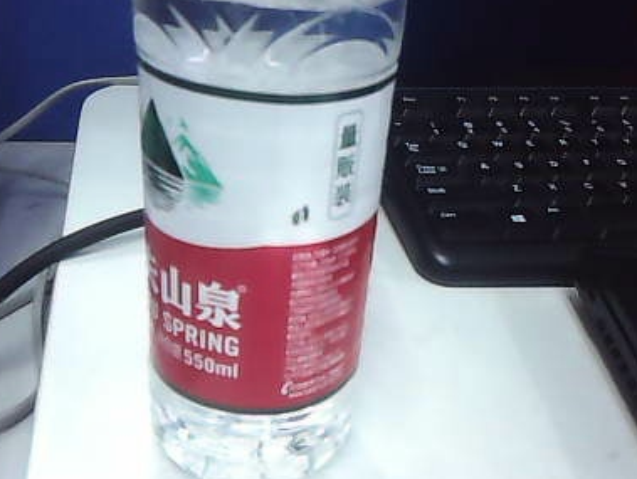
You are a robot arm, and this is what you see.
Input: Which of the surface at (323, 32) and the surface at (121, 414) is at the greater distance from the camera?
Output: the surface at (121, 414)
Input: the depth at the surface at (545, 187)?
Output: 33.9 cm
Input: Along the viewing direction, how far away is the surface at (158, 81)?
Output: 14.4 cm
Input: farther from camera: the surface at (558, 279) or the surface at (328, 476)?
Output: the surface at (558, 279)
Input: How far does the surface at (83, 236) lie from the point of view of this shot?
Output: 28.1 cm
Input: Estimate the real-world distance between the surface at (328, 476) and the surface at (558, 279).
Output: 14.5 cm
